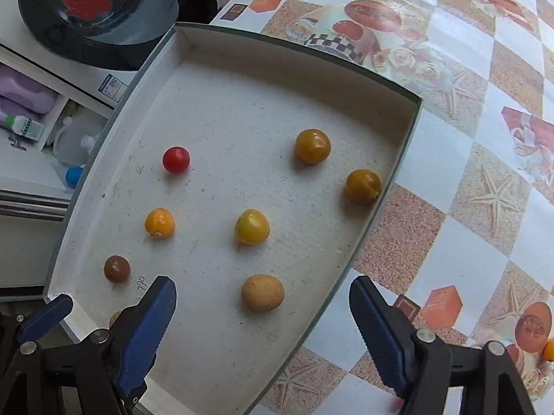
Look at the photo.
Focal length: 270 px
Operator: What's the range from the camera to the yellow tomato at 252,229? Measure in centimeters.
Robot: 16 cm
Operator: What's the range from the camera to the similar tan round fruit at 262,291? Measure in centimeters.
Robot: 16 cm
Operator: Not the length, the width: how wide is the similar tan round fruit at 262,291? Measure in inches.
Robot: 1 in
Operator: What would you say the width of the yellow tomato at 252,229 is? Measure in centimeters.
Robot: 2 cm
